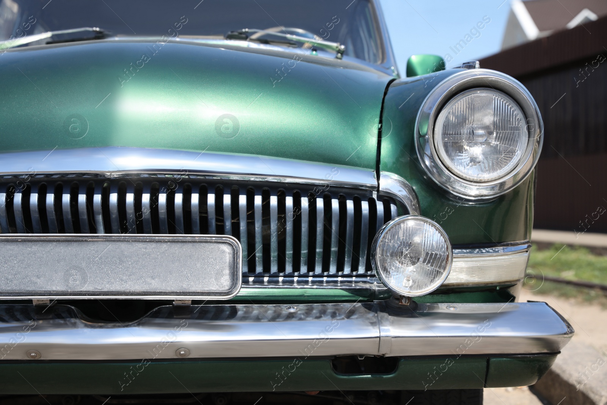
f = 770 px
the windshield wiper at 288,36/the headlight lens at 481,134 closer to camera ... headlight lens
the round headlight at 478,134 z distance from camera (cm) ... 143
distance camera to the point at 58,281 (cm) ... 135
